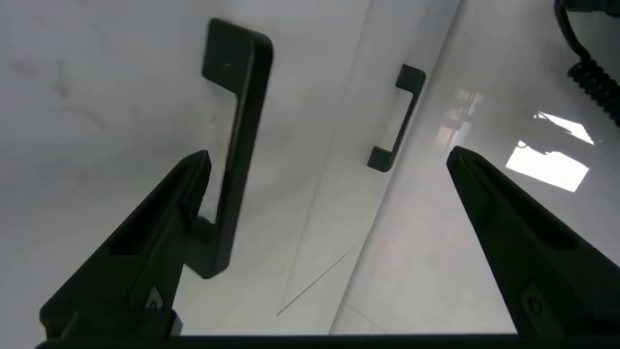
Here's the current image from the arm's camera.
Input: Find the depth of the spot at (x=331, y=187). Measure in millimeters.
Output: 285 mm
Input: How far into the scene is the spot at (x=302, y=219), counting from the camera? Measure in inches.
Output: 10.3 in
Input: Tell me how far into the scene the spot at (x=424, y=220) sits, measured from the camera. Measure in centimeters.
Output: 47.3 cm
